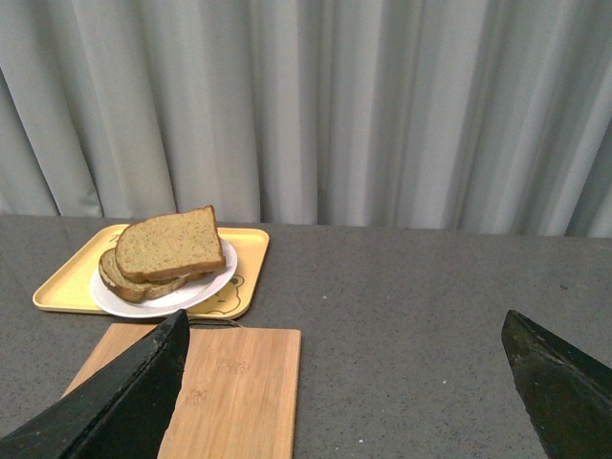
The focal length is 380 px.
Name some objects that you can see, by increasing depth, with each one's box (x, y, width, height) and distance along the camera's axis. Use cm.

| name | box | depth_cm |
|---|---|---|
| wooden cutting board | [64, 324, 236, 135] | 38.1 |
| bread slice | [98, 249, 107, 53] | 49.5 |
| bread slice | [115, 206, 111, 76] | 51.4 |
| white plate | [90, 239, 147, 79] | 51.9 |
| yellow tray | [33, 225, 237, 93] | 55.1 |
| gray curtain | [0, 0, 612, 237] | 64.0 |

